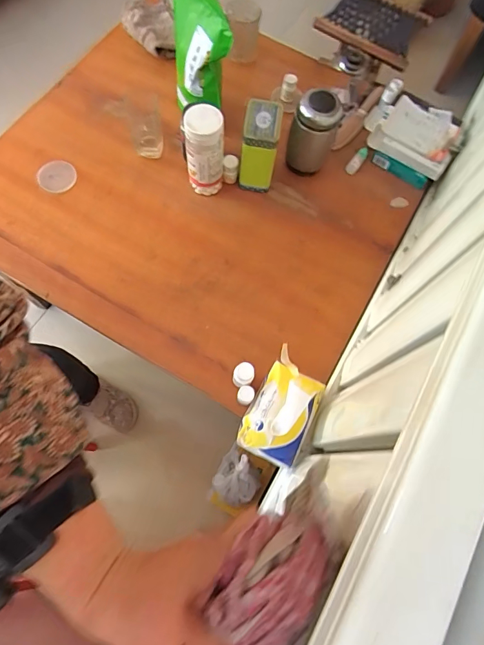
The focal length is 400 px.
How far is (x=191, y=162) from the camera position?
0.72m

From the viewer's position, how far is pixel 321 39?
4.014 feet

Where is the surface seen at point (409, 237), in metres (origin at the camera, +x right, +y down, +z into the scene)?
(0.329, -0.168, 0.782)

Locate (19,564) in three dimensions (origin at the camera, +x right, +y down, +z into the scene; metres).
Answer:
(-0.136, 0.148, 0.243)

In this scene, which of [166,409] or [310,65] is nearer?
[310,65]

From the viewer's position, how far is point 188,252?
2.481 ft

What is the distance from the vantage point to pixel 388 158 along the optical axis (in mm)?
815

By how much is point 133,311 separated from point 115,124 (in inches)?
16.71

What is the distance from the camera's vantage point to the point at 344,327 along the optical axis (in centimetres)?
71.1

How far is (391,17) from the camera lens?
3.955ft

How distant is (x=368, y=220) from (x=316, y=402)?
1.261 ft

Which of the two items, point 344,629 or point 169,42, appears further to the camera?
point 169,42

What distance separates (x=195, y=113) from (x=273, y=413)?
499 millimetres

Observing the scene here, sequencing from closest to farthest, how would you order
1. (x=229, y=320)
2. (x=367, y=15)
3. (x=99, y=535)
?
(x=99, y=535)
(x=229, y=320)
(x=367, y=15)

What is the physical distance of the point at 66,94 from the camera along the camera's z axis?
2.854 ft

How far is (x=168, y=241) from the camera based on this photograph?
0.76m

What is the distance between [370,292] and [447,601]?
592mm

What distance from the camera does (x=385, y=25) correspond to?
1241 millimetres

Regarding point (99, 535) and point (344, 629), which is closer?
point (344, 629)

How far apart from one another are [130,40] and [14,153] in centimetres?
40.7

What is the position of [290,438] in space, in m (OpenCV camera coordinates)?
(0.071, 0.169, 0.582)

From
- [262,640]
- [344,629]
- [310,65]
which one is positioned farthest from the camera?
[310,65]

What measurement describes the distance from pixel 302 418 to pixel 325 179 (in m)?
0.49
